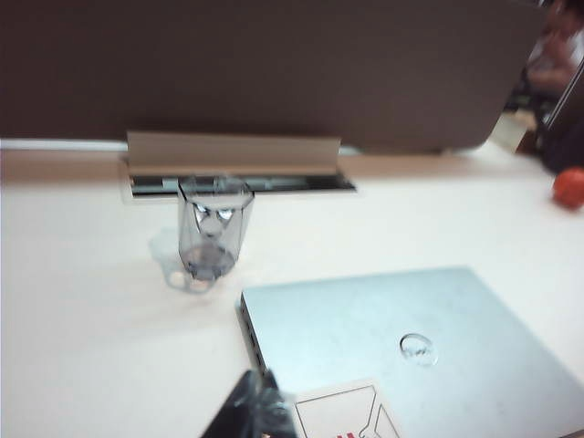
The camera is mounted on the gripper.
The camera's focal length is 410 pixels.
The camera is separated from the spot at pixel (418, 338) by 17.4 inches.
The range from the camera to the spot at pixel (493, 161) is 39.9 inches.
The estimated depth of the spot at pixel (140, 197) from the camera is 23.0 inches.
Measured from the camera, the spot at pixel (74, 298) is 16.4 inches away.
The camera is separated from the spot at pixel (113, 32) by 21.9 inches.
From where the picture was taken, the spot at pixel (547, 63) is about 74.0 inches away.
